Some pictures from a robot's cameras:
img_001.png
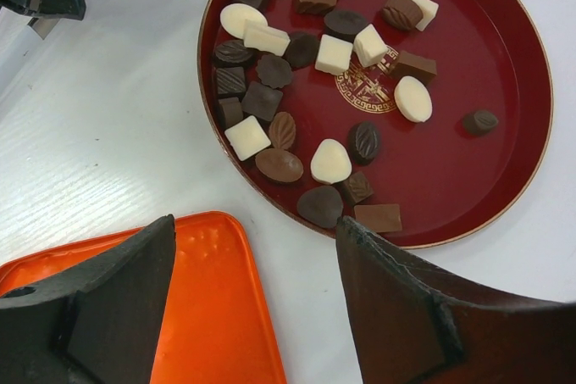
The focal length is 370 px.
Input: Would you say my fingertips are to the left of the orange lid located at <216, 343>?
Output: No
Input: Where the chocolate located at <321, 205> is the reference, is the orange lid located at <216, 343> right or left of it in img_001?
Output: Left
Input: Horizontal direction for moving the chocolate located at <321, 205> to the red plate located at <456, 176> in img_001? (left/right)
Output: Right
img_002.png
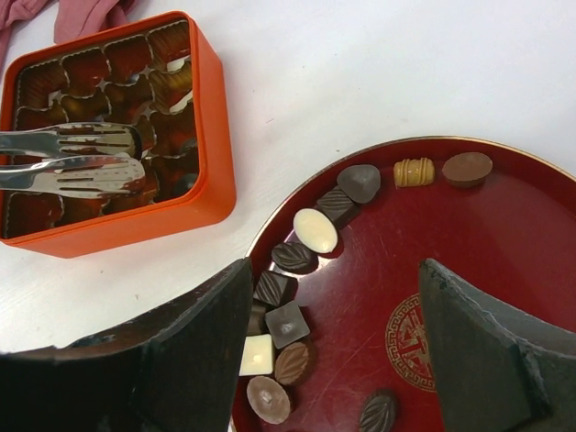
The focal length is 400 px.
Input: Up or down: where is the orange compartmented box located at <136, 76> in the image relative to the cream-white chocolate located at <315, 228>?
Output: Up
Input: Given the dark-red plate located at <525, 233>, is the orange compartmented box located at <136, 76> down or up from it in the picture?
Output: Up
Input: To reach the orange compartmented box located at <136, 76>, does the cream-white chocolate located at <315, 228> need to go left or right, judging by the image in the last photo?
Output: Left
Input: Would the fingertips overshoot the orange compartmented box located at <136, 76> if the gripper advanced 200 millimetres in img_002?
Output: No
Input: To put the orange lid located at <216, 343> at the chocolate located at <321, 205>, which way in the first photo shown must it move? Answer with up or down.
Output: Up
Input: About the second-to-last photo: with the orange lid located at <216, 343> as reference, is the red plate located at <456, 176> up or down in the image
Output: Up
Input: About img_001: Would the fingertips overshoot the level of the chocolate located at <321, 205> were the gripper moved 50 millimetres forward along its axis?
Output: No
